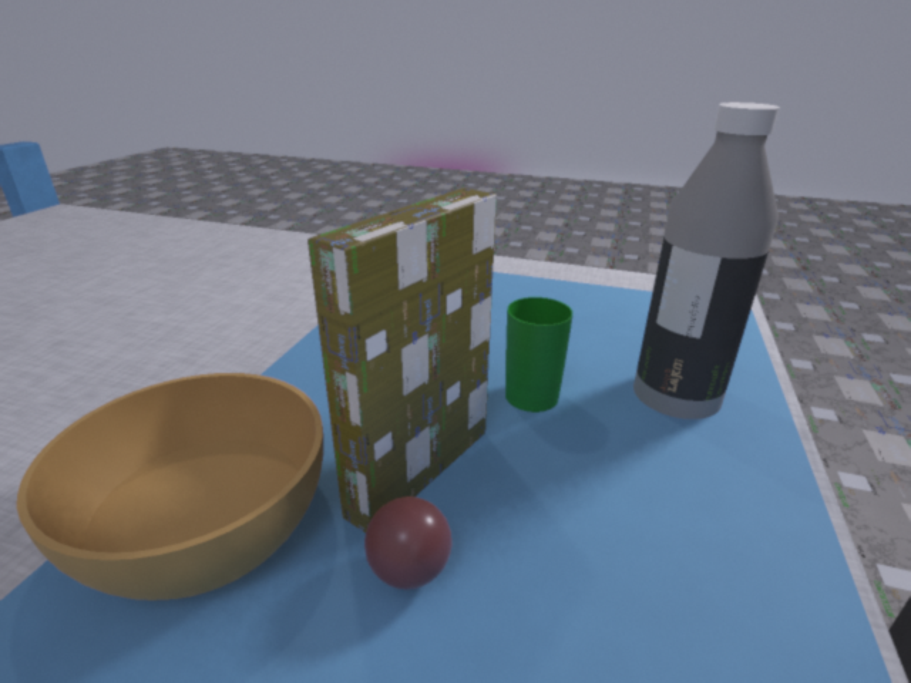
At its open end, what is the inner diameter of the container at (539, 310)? 1.6 in
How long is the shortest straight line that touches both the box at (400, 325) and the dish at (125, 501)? 0.3 in
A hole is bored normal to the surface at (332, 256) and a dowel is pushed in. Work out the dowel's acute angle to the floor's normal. 90°
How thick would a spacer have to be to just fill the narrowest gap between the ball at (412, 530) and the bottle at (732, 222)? 7.3 in
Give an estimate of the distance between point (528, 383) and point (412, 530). 6.0 in
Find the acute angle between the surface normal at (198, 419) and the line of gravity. 69°
